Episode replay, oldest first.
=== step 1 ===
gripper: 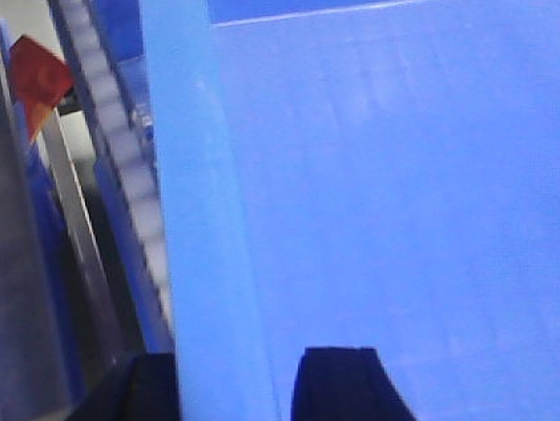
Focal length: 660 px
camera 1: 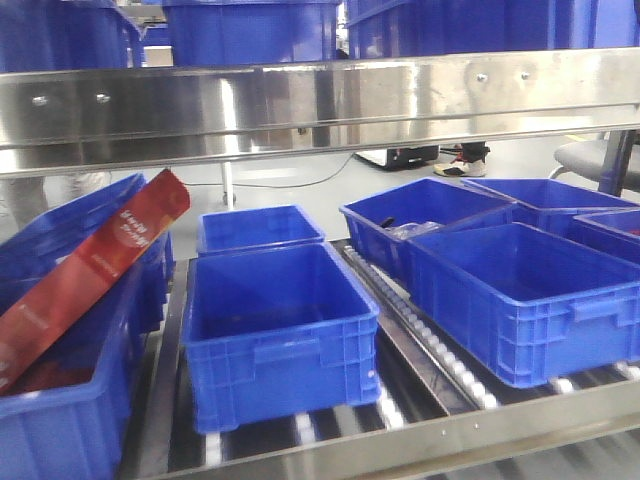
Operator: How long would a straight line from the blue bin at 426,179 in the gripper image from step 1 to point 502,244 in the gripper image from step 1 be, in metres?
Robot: around 0.042 m
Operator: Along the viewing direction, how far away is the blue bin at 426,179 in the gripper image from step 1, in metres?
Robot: around 0.299 m
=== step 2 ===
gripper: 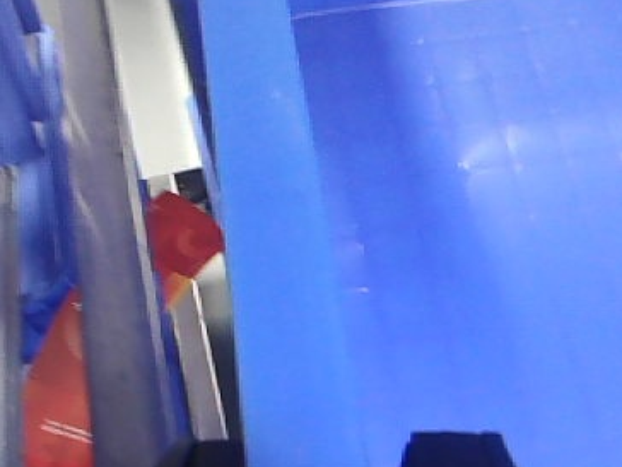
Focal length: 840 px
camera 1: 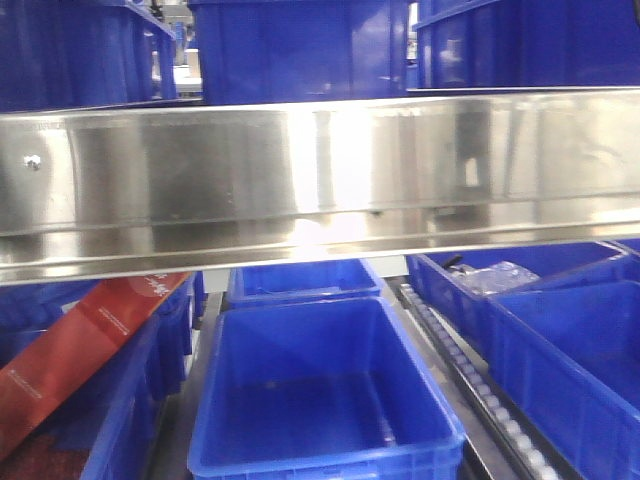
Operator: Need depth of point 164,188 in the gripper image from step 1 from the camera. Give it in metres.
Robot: around 0.127 m
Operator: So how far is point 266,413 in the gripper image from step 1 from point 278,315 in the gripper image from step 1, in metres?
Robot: around 0.195 m
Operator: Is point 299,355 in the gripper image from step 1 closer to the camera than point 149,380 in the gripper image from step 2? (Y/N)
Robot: Y
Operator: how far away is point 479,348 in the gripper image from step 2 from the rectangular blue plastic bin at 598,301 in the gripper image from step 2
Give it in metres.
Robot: around 0.046 m
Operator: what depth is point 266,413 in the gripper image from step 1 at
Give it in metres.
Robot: around 0.102 m
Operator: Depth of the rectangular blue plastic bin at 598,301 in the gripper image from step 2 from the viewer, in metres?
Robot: around 0.289 m
